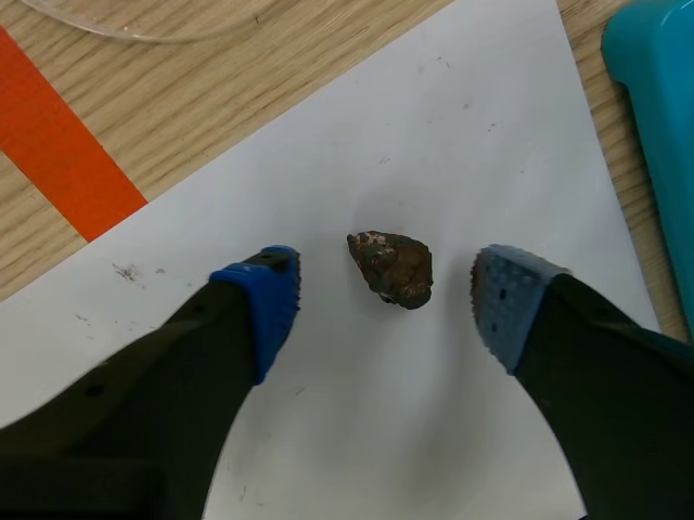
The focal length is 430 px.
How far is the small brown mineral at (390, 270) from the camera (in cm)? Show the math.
Real span ≈ 1.9 cm
Edges: (360, 270), (432, 270)
Span in the image = 432 - 360 = 72 px
Depth = focal length × real span / span in the image = 430 × 1.9 / 72 = 11.3 cm
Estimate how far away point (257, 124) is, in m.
0.11
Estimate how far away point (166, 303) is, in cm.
12.3
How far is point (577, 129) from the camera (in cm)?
12.3
